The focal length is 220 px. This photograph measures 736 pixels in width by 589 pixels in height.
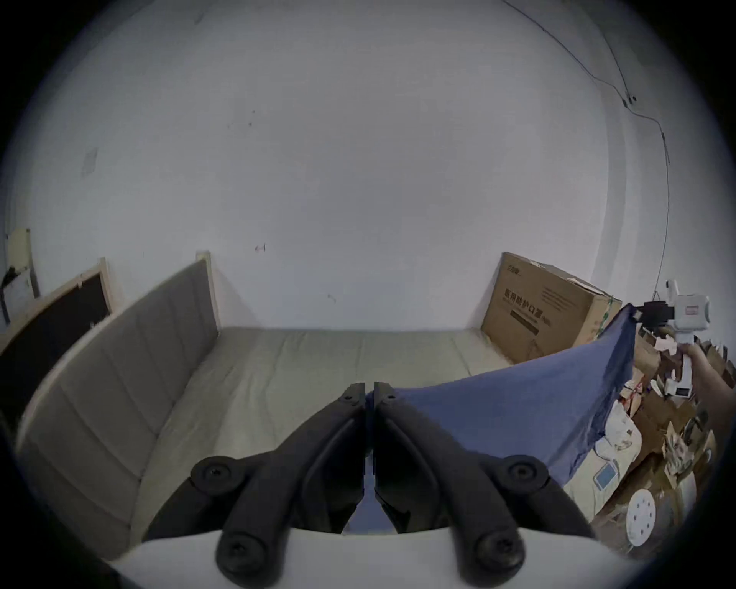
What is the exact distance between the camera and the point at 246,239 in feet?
2.734

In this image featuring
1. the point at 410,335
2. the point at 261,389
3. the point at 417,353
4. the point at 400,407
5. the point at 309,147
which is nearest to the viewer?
the point at 400,407

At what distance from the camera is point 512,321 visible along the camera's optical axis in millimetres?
1009

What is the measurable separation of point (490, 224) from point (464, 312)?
20.53 inches

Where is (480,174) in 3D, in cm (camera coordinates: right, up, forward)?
(55.4, 59.9, 88.1)

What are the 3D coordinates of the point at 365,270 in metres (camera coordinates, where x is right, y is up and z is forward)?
(-0.013, 0.116, 0.986)

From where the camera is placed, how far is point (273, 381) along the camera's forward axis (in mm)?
699

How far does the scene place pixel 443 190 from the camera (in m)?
0.894

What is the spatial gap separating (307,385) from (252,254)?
0.601 meters

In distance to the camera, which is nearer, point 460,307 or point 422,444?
point 422,444

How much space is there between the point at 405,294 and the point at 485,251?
1.659 ft

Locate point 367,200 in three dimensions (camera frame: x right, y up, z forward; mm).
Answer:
(-3, 400, 865)

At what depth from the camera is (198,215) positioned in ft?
2.424

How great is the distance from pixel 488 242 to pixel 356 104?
931mm

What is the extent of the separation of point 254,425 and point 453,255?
1.097 m

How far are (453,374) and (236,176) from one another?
124.3 cm

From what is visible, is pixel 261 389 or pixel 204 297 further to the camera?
pixel 204 297

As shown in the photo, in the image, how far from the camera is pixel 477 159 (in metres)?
0.847

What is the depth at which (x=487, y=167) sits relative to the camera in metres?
0.869

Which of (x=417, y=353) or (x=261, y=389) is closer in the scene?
(x=261, y=389)

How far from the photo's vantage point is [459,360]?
0.937 m

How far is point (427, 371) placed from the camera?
2.791 ft

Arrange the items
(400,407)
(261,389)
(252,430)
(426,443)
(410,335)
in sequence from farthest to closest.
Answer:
(410,335), (261,389), (252,430), (400,407), (426,443)
